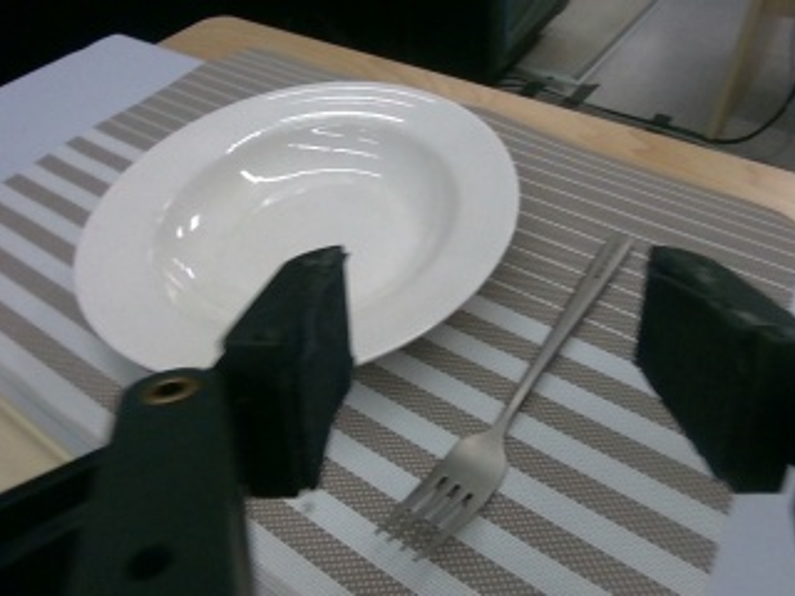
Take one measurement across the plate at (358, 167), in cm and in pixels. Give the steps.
Actual size ≈ 20.9 cm
Opposite edges: (83, 232), (515, 216)
Apparent size = √((515 − 83)² + (232 − 216)²) = 432 px
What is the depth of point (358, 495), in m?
0.207
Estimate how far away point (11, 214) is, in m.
0.325
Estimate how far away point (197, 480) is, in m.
0.056
